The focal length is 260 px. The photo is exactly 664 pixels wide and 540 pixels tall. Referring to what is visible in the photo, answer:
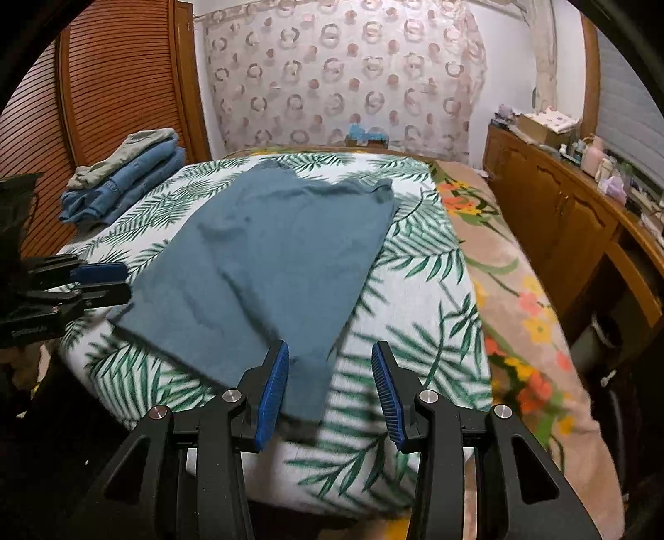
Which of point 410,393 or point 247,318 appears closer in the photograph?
point 410,393

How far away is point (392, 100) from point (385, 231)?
1.886 m

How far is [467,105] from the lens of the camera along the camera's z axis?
139.6 cm

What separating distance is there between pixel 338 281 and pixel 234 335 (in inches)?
3.33

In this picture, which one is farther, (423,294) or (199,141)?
(199,141)

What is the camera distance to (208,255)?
21.3 cm

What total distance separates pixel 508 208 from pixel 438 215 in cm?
154.6

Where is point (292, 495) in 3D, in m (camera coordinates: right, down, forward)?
(-0.018, 0.101, 0.096)

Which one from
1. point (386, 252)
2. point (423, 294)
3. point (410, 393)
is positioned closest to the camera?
point (410, 393)

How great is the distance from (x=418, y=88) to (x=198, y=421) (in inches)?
83.27

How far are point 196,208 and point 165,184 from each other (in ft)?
0.620

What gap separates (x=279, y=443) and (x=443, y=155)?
2139 mm

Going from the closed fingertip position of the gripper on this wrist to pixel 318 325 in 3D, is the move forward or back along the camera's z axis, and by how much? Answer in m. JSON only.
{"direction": "forward", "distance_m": 0.037}

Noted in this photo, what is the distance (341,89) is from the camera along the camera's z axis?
60.76 inches

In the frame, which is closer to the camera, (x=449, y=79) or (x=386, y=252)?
(x=386, y=252)

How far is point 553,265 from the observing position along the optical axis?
936 mm

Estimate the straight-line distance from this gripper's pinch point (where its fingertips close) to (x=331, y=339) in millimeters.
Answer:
30

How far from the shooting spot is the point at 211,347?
0.154 meters

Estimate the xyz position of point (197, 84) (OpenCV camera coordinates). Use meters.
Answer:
(-1.089, -1.655, 1.457)

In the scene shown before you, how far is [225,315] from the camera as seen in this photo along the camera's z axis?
173 millimetres

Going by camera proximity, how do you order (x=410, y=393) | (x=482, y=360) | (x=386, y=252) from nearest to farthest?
(x=410, y=393) → (x=482, y=360) → (x=386, y=252)

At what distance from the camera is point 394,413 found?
7.7 centimetres

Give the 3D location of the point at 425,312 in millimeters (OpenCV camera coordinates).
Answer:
(69, 19, 178)

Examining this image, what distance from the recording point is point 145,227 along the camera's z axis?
0.985ft

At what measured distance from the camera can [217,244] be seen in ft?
0.733

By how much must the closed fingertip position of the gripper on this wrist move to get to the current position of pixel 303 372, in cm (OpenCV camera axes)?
(-1.6, 1.2, 1.3)

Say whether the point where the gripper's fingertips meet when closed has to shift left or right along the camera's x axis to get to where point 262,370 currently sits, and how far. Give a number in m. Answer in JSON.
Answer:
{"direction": "left", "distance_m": 0.027}
